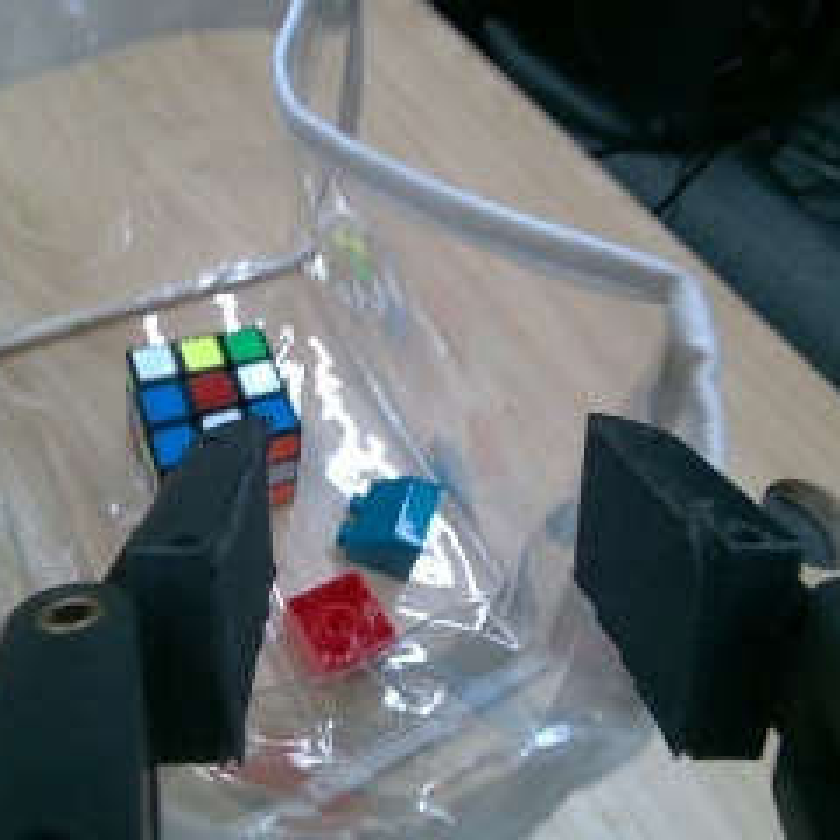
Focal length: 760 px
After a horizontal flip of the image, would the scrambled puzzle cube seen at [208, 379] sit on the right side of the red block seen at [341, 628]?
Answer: yes
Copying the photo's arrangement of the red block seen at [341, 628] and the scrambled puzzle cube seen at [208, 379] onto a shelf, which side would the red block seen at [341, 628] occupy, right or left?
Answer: right
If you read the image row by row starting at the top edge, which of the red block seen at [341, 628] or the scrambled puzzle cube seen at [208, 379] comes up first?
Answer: the scrambled puzzle cube
